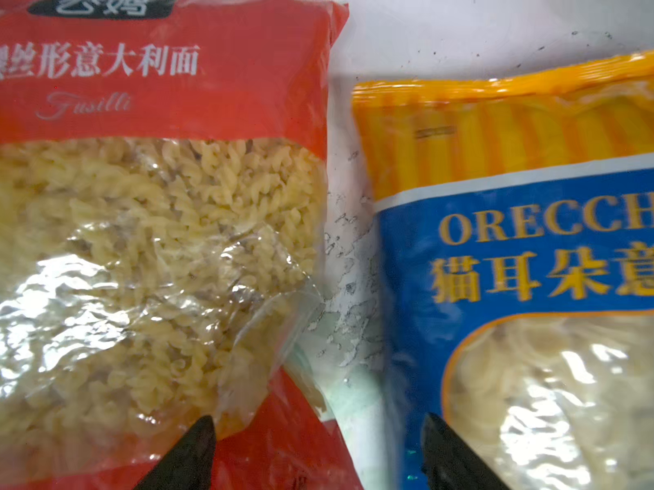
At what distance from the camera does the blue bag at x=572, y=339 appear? Somewhere near 0.099 m.
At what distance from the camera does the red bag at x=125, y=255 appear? Somewhere near 0.092 m.
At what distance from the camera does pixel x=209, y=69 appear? Somewhere near 0.107 m.
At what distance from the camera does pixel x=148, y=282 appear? Somewhere near 0.093 m.
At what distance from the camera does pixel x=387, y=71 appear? Somewhere near 0.161 m.
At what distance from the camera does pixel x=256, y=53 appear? Somewhere near 0.113 m.
